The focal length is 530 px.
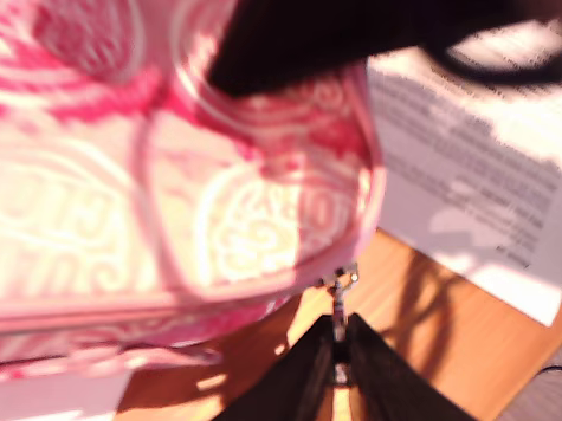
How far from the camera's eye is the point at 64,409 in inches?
6.54

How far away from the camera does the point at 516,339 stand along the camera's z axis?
0.199 metres

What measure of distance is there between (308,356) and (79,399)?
3.72 inches

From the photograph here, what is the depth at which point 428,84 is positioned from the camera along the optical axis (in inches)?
9.48

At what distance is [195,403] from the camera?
172mm

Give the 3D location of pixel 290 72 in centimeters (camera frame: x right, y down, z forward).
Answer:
(0.3, -3.6, 13.9)

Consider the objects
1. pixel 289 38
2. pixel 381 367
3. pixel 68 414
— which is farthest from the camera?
pixel 68 414

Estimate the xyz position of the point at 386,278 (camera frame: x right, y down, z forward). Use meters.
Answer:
(0.040, 0.026, 0.200)

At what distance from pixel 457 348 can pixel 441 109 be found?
0.347ft

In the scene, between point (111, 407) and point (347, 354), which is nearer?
point (347, 354)

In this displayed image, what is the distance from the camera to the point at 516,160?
0.233 metres

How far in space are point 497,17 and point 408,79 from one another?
0.440 feet

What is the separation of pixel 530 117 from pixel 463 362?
0.403 ft

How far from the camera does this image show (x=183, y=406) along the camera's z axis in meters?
0.171

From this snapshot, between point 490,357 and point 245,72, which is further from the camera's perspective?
point 490,357

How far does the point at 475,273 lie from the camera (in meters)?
0.207

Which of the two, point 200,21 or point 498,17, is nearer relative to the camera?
point 498,17

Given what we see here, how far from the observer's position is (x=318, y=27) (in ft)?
0.426

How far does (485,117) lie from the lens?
9.43 inches

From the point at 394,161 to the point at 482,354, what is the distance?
0.083 meters

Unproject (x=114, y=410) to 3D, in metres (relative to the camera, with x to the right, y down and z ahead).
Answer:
(-0.051, 0.061, 0.168)

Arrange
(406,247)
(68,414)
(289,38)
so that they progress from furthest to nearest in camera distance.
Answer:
1. (406,247)
2. (68,414)
3. (289,38)

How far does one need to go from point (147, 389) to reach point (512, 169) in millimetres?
173
